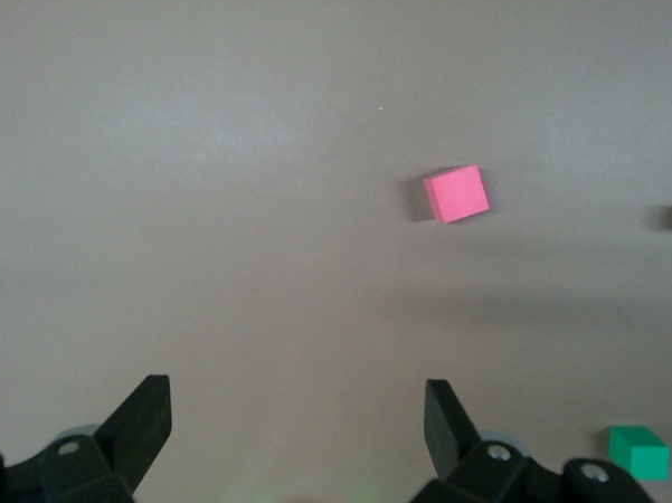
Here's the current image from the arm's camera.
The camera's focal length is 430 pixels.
(1) Question for the scene: gripper goes 700 mm ahead in its facing direction — is the pink foam cube still beyond it?
Solution: no
(2) Can you confirm the pink foam cube lies to the right of the end effector?
Solution: yes
(3) I'm the arm. In my wrist camera, how far is the pink foam cube above or below where I'm pointing, in mm?
Solution: up by 84
